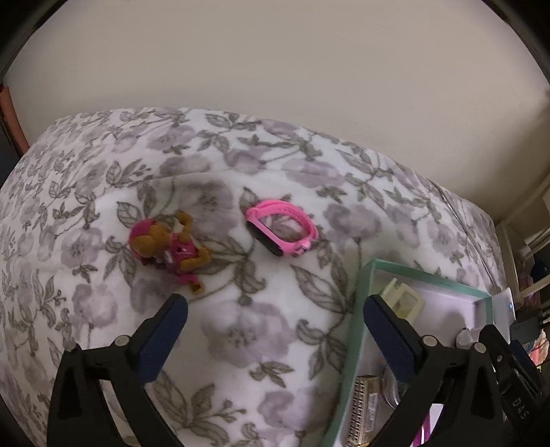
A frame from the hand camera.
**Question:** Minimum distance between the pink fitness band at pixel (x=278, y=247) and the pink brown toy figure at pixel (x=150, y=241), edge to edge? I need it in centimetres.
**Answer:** 4 centimeters.

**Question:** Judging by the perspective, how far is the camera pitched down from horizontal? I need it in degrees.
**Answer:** 58 deg.

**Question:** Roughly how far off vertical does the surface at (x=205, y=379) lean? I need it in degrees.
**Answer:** 90 deg.

